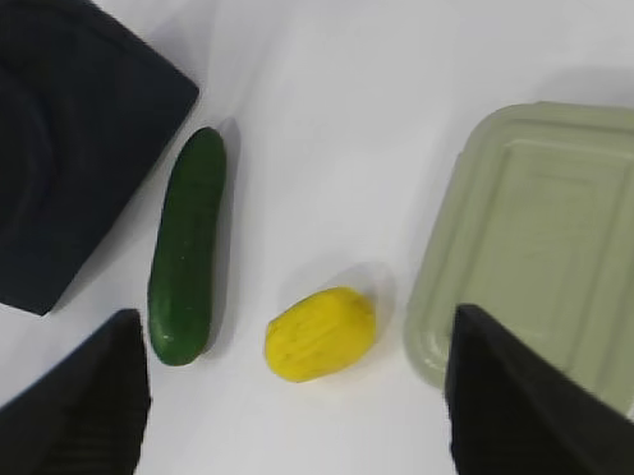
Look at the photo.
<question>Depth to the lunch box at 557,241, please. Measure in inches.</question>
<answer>Somewhere near 10.6 in.</answer>
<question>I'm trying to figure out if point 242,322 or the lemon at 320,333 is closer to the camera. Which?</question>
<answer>That would be the lemon at 320,333.</answer>
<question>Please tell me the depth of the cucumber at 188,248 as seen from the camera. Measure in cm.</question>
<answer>43.0 cm.</answer>
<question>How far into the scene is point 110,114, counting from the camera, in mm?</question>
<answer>473 mm or so.</answer>
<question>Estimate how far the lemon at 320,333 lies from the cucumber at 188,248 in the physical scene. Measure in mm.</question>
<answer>~131 mm</answer>
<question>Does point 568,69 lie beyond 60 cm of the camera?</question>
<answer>No</answer>
